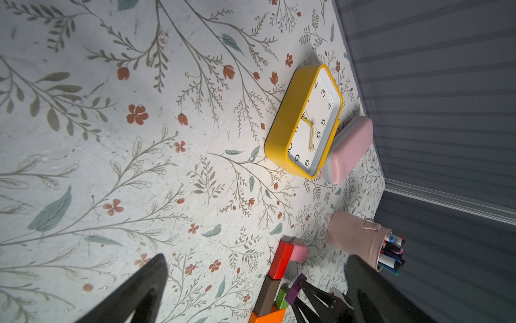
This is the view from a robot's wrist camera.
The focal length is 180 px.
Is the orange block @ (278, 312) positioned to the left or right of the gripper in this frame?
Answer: Right.
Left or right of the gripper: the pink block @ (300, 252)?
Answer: Right.
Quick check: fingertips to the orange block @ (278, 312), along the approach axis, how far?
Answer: Roughly 4.8 inches.
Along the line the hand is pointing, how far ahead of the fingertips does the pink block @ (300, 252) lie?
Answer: Roughly 7.0 inches.
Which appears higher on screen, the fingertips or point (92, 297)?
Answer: The fingertips.
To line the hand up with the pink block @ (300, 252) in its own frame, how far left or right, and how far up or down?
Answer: Right: 3.3 inches, down: 8.7 inches.
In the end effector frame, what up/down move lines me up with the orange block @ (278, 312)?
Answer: Down: 12.0 inches.
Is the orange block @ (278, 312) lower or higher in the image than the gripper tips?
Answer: Lower.
